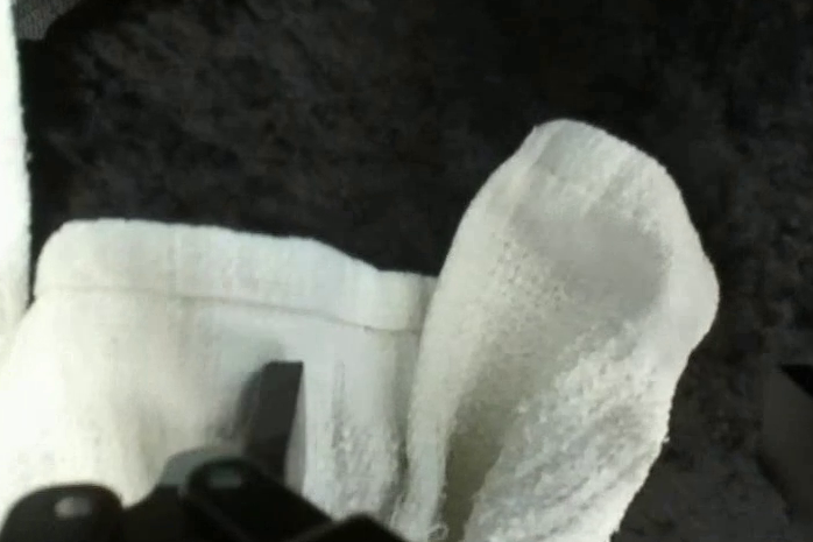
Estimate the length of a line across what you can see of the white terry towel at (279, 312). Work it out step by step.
Physical size ≈ 13.2 cm
Edges: (37, 271), (677, 380)
Size in pixels = √((677 − 37)² + (380 − 271)²) = 649 px
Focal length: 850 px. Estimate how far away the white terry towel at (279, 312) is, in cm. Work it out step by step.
Depth = focal length × physical size / size in pixels = 850 × 13.2 / 649 = 17.3 cm
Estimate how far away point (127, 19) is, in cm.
18.3
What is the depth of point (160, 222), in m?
0.193
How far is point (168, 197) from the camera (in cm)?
19.2
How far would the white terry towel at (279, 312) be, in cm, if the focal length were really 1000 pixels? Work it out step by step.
Depth = focal length × physical size / size in pixels = 1000 × 13.2 / 649 = 20.3 cm
